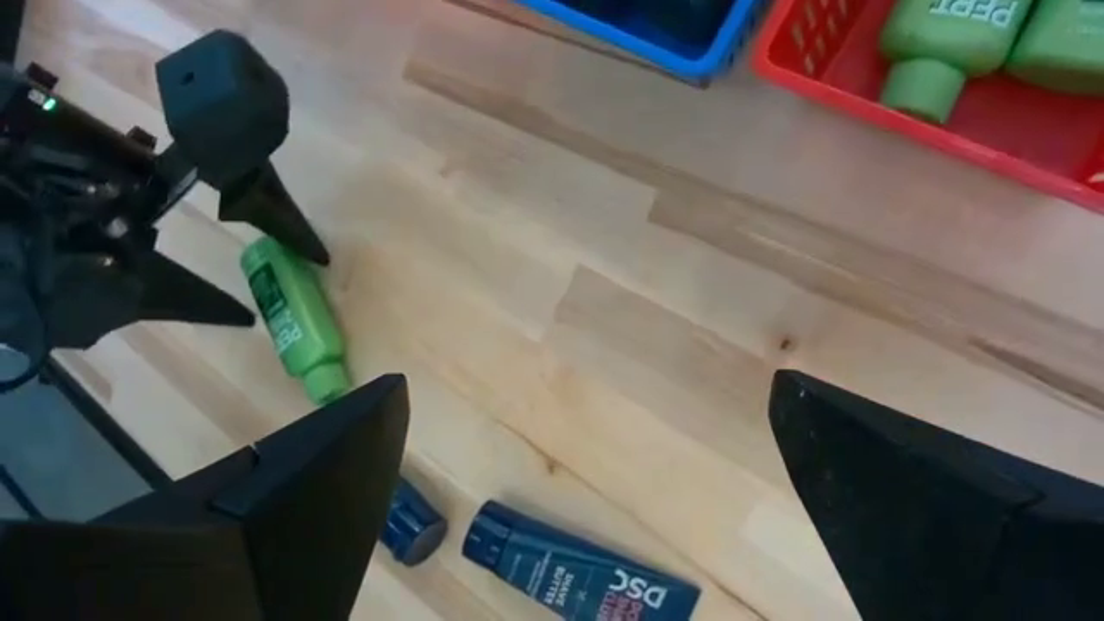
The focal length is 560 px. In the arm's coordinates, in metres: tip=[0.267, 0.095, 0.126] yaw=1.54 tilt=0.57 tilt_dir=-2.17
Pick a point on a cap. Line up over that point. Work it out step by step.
Cap: at (925, 83)
Where the gripper would land: (734, 335)
Offset right in the picture ≈ 0.061 m
Offset up in the picture ≈ 0.085 m
Picture right, in the arm's axes = (cos(yaw), sin(yaw)) = (cos(1.54), sin(1.54)) = (0.031, 1.000)
Picture up, in the arm's axes = (-sin(yaw), cos(yaw)) = (-1.000, 0.031)
Move = offset right · picture right + offset up · picture up = 0.061 · (0.031, 1.000) + 0.085 · (-1.000, 0.031) = (-0.083, 0.064) m
New position = tip + move = (0.267, 0.095) + (-0.083, 0.064) = (0.184, 0.159) m
Length of the move = √((-0.083)² + 0.064²) = 0.105 m
Lined up before the move (within 0.02 m)? 0.105 ≥ 0.02, so no
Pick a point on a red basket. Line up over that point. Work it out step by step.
Red basket: at (1025, 130)
Where the gripper would land: (734, 335)
Offset right in the picture ≈ 0.092 m
Offset up in the picture ≈ 0.072 m
Picture right, in the arm's axes = (cos(yaw), sin(yaw)) = (cos(1.54), sin(1.54)) = (0.031, 1.000)
Picture up, in the arm's axes = (-sin(yaw), cos(yaw)) = (-1.000, 0.031)
Move = offset right · picture right + offset up · picture up = 0.092 · (0.031, 1.000) + 0.072 · (-1.000, 0.031) = (-0.069, 0.094) m
New position = tip + move = (0.267, 0.095) + (-0.069, 0.094) = (0.198, 0.189) m
Length of the move = √((-0.069)² + 0.094²) = 0.117 m
Lined up before the move (within 0.02 m)? 0.117 ≥ 0.02, so no
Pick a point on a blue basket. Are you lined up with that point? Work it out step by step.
Blue basket: at (649, 45)
Where the gripper would land: (734, 335)
Offset right in the picture ≈ -0.017 m
Offset up in the picture ≈ 0.099 m
Picture right, in the arm's axes = (cos(yaw), sin(yaw)) = (cos(1.54), sin(1.54)) = (0.031, 1.000)
Picture up, in the arm's axes = (-sin(yaw), cos(yaw)) = (-1.000, 0.031)
Move = offset right · picture right + offset up · picture up = -0.017 · (0.031, 1.000) + 0.099 · (-1.000, 0.031) = (-0.100, -0.014) m
New position = tip + move = (0.267, 0.095) + (-0.100, -0.014) = (0.167, 0.081) m
Length of the move = √((-0.100)² + (-0.014)²) = 0.101 m
Lined up (within 0.02 m)? 0.101 ≥ 0.02, so no
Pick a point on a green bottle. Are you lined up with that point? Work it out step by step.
Green bottle: at (285, 285)
Where the gripper would land: (734, 335)
Offset right in the picture ≈ -0.233 m
Offset up in the picture ≈ 0.018 m
Picture right, in the arm's axes = (cos(yaw), sin(yaw)) = (cos(1.54), sin(1.54)) = (0.031, 1.000)
Picture up, in the arm's axes = (-sin(yaw), cos(yaw)) = (-1.000, 0.031)
Move = offset right · picture right + offset up · picture up = -0.233 · (0.031, 1.000) + 0.018 · (-1.000, 0.031) = (-0.025, -0.232) m
New position = tip + move = (0.267, 0.095) + (-0.025, -0.232) = (0.242, -0.137) m
Length of the move = √((-0.025)² + (-0.232)²) = 0.233 m
Lined up (within 0.02 m)? 0.233 ≥ 0.02, so no
